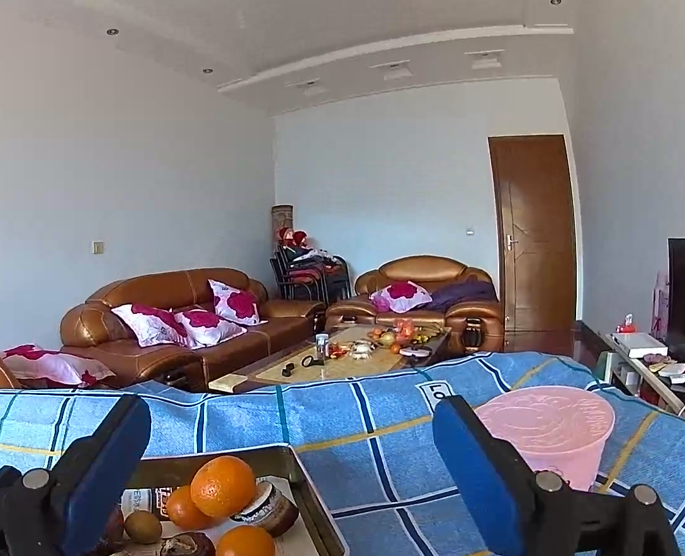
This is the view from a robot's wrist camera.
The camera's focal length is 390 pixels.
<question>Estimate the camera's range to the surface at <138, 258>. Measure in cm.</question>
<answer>The camera is 274.7 cm from the surface at <138, 258>.</answer>
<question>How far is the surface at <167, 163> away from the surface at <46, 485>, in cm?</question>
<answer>~350.7 cm</answer>
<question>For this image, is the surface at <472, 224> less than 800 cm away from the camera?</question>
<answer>yes</answer>
